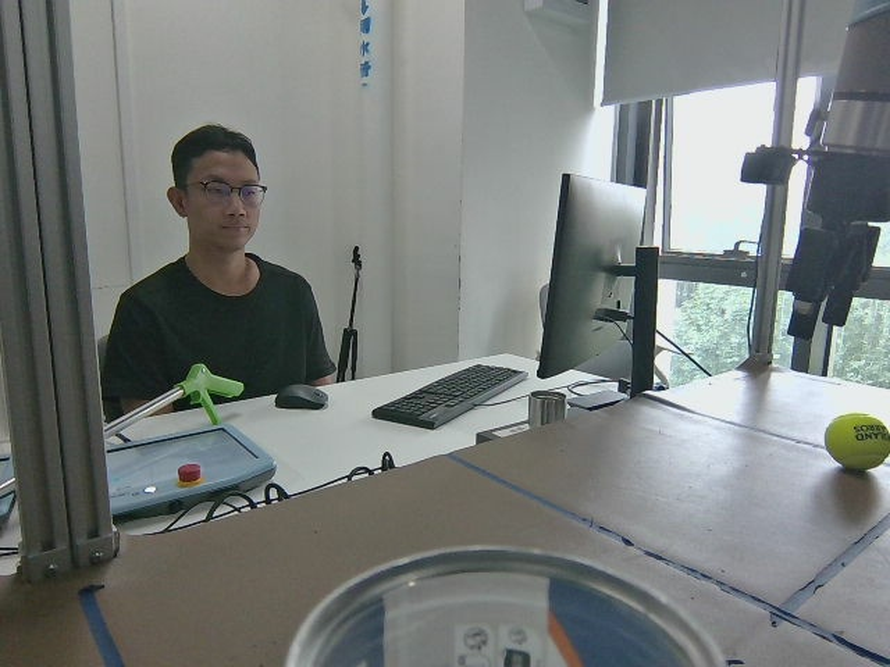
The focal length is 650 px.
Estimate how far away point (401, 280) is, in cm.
266.3
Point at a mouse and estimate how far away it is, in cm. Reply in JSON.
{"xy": [308, 396], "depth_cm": 129.4}
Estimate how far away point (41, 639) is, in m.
0.435
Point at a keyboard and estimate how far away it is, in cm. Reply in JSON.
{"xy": [440, 402], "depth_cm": 129.1}
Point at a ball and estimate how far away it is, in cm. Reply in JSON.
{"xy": [857, 438], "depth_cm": 73.4}
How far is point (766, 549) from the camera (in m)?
0.572
